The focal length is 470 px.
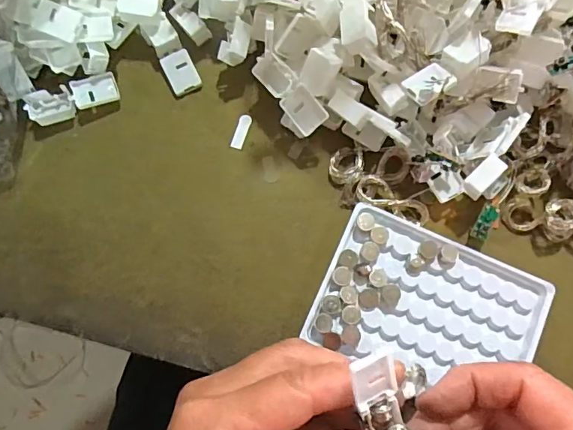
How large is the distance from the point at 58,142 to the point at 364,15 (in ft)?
0.674

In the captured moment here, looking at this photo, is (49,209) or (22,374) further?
(22,374)

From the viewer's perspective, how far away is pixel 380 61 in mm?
266

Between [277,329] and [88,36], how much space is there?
0.213 metres

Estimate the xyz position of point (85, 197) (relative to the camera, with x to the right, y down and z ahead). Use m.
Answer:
(-0.125, -0.011, 0.295)

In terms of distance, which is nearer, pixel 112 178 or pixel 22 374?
pixel 112 178

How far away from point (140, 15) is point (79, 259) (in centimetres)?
15.6

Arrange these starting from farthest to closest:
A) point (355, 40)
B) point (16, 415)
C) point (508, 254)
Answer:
point (16, 415)
point (508, 254)
point (355, 40)

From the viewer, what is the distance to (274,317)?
11.13 inches

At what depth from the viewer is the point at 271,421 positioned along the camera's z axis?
0.191 metres

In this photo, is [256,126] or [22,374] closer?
[256,126]

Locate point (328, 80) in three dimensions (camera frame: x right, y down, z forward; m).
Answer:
(0.024, -0.079, 0.273)

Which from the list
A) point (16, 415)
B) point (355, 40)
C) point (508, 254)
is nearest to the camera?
point (355, 40)

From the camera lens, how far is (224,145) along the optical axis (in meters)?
0.306

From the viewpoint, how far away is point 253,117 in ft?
1.010

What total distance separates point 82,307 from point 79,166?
0.087 m

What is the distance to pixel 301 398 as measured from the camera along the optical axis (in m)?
0.194

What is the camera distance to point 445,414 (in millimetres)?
200

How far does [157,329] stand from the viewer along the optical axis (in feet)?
0.929

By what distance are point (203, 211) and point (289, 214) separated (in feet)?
0.177

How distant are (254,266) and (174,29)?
16.2 cm

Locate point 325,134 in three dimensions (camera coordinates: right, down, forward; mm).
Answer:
(25, -52, 303)

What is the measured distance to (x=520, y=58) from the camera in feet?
0.892
